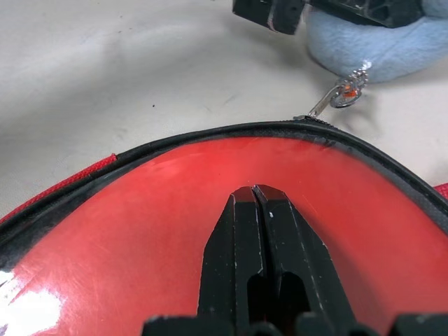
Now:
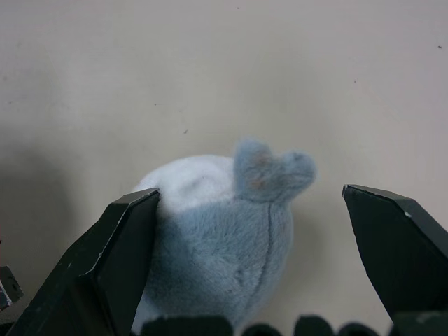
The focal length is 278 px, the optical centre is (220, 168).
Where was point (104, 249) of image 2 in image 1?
on the gripper
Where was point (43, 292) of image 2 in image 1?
on the gripper
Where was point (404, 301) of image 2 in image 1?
on the gripper
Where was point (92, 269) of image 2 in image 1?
on the gripper
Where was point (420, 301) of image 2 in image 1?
on the gripper
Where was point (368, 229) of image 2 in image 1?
on the gripper
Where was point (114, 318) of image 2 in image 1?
on the gripper
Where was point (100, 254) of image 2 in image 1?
on the gripper
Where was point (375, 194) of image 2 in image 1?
on the gripper
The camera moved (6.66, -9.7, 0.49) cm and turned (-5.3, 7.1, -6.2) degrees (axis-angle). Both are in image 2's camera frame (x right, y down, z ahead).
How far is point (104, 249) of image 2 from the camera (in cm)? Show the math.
Same point in image 1: it moves with the camera, so can't triangulate
Depth by eye ≈ 6.3 cm
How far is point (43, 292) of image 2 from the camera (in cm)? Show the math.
Same point in image 1: it moves with the camera, so can't triangulate
Depth by eye ≈ 5.7 cm
